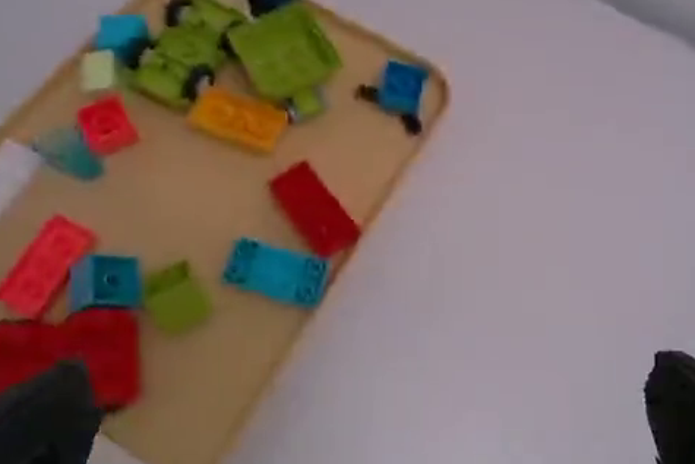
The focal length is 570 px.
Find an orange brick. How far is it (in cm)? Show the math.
Position in the image: (239, 120)
Opposite edges: (195, 103), (282, 134)
Size in the image = sqrt((282 - 195)^2 + (134 - 103)^2) = 92 px
Actual size: about 6.7 cm
Depth = focal length * actual size / size in the image = 570 * 6.7 / 92 = 41.5 cm
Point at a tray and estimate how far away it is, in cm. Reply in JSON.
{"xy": [205, 205], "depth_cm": 40.5}
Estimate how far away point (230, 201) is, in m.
0.41
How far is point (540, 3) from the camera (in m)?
0.52
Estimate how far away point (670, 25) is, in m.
0.53
